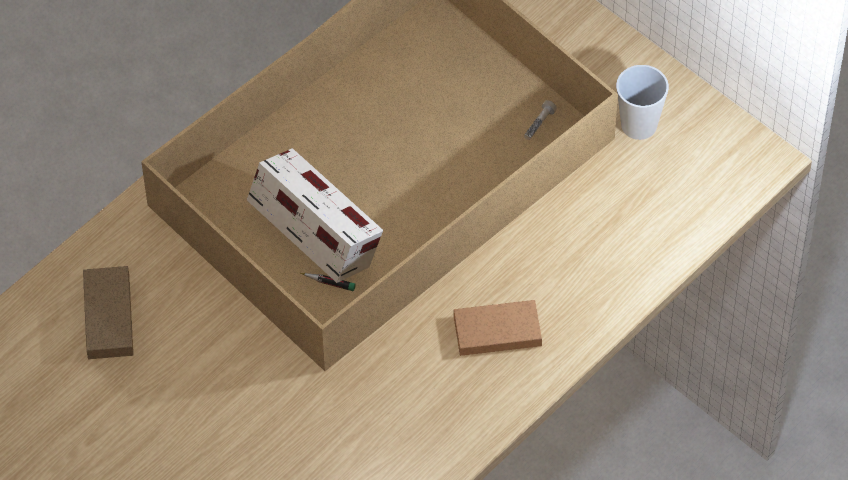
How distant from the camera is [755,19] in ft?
16.012

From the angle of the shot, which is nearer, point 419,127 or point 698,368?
point 419,127

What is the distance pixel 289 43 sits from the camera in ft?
20.720

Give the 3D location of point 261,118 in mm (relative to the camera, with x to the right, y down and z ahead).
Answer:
(-250, -187, 5062)

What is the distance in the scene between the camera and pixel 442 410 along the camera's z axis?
15.740ft

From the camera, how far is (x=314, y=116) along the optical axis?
16.648 ft

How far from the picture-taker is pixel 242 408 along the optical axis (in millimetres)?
4802

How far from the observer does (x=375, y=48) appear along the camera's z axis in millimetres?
5142

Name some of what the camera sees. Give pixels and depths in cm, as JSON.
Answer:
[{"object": "cup", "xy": [641, 100], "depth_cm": 505.7}]

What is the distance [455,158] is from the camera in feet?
16.505

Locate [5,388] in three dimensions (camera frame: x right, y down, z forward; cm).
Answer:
(-61.3, 21.7, 482.3)

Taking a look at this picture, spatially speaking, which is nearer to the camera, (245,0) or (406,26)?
(406,26)

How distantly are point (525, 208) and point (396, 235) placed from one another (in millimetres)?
200

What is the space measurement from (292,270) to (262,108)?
279 mm

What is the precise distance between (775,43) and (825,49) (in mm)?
111

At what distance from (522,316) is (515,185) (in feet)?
0.649

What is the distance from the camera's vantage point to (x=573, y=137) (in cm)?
493.5
